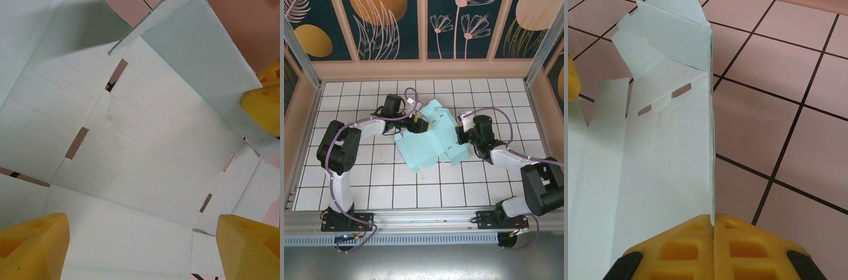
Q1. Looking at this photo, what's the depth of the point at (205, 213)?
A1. ~0.218 meters.

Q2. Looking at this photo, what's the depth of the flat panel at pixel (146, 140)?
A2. ~0.157 meters.

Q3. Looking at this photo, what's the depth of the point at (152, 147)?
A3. ~0.162 meters.

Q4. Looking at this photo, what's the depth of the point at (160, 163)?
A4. ~0.172 meters.

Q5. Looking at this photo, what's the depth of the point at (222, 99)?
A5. ~0.177 meters.

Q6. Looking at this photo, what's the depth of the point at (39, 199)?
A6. ~0.125 meters.

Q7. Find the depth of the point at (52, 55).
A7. ~0.110 meters.

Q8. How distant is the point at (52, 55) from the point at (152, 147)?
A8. ~0.086 meters.

